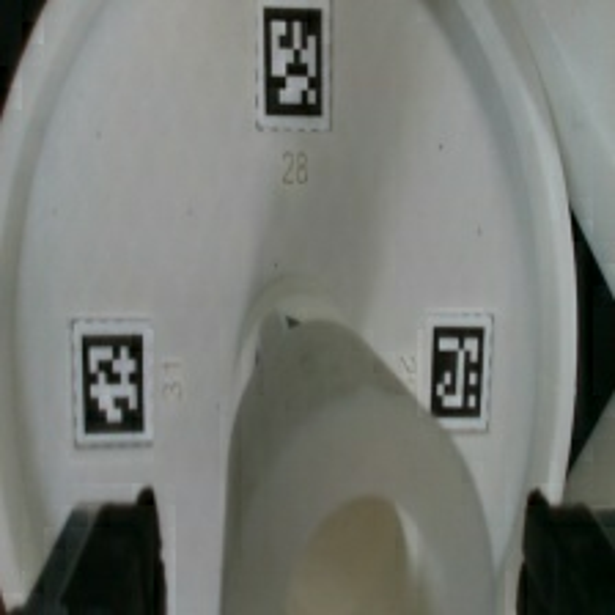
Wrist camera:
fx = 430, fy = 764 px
How far back from the lens is pixel (388, 59) in cm? Just the number.
=> 15.3
Let me know the depth of pixel (149, 31). Answer in cm. Just the number.
=> 14.3
Camera distance of pixel (503, 50) in cm? Just the number.
=> 14.9
